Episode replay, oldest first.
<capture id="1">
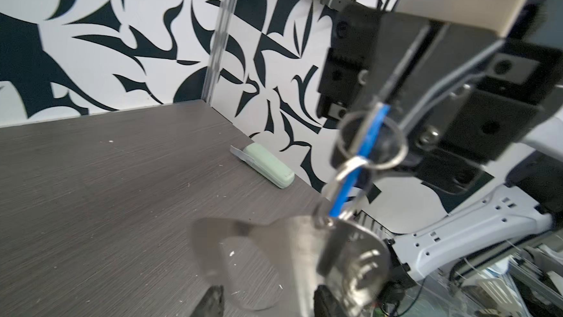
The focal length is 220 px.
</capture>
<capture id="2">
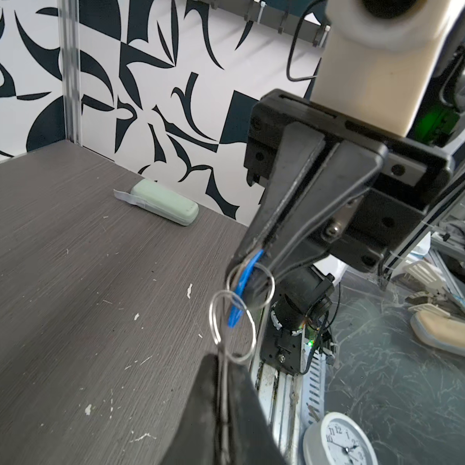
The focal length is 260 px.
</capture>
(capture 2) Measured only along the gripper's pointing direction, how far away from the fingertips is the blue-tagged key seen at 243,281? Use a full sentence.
The axial distance from the jaws to the blue-tagged key seen at 243,281 is 0.7 in.
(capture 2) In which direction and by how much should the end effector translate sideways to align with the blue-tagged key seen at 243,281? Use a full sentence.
The left-right offset of the blue-tagged key seen at 243,281 with respect to the end effector is 0.4 in to the right.
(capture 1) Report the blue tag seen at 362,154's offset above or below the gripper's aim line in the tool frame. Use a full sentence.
Seen from the wrist camera, the blue tag seen at 362,154 sits off the gripper axis vertically, at 2.6 in up.
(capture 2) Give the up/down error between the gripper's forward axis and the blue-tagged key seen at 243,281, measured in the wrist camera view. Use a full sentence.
Looking through the wrist camera, the vertical separation between the gripper's forward line and the blue-tagged key seen at 243,281 is 1.0 in up.
